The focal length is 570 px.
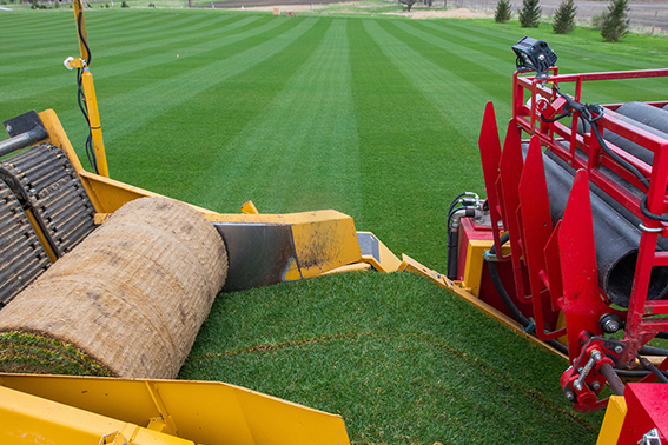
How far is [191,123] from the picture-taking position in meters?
14.0

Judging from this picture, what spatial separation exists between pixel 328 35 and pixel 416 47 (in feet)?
28.2

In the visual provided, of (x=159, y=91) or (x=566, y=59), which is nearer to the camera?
(x=159, y=91)

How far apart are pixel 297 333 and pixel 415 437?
1.26 meters

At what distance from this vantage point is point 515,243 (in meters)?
3.64

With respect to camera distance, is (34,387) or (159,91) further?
(159,91)

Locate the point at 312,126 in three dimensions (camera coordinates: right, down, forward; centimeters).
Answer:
(-49, -225, 1362)

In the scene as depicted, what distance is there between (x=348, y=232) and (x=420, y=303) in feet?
2.81

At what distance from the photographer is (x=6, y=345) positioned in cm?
255

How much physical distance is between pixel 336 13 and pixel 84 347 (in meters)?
67.9

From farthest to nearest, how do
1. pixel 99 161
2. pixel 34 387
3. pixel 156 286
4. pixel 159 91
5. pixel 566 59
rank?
pixel 566 59 > pixel 159 91 > pixel 99 161 > pixel 156 286 > pixel 34 387

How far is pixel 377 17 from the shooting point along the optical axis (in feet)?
186

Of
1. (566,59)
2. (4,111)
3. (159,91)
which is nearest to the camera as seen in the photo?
(4,111)

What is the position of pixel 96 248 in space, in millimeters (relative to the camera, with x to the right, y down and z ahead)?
(-1357, 156, 3253)

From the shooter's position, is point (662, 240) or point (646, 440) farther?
point (662, 240)

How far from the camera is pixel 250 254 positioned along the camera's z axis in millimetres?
4358

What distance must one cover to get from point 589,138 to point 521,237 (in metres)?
0.88

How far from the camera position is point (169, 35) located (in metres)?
35.8

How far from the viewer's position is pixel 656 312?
2.45m

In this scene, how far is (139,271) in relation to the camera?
3.23m

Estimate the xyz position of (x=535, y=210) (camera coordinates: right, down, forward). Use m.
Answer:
(1.09, -0.06, 3.07)

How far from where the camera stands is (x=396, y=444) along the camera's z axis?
283 centimetres

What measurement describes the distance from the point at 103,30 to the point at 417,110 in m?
31.5
